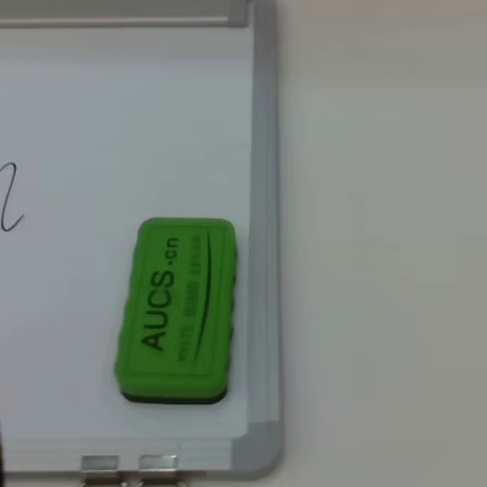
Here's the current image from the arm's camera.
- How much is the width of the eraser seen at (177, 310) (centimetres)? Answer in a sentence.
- In reality, the eraser seen at (177, 310) is 5.8 cm wide.
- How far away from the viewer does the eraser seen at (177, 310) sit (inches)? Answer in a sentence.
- The camera is separated from the eraser seen at (177, 310) by 17.1 in.
